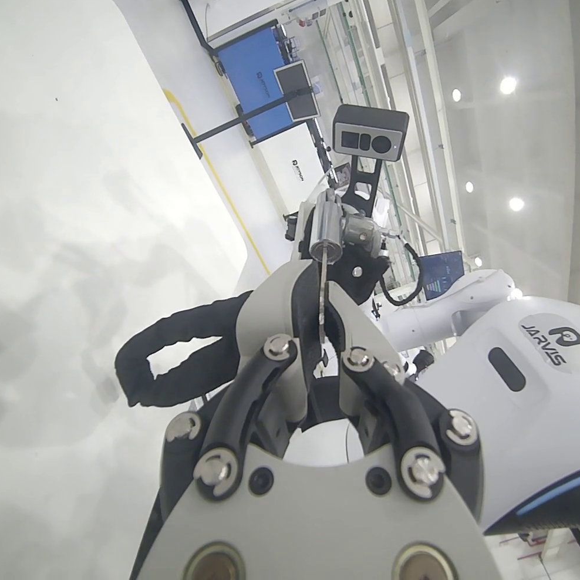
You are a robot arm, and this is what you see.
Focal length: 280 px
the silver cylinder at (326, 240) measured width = 1.8 cm
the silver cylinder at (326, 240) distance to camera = 16.3 cm
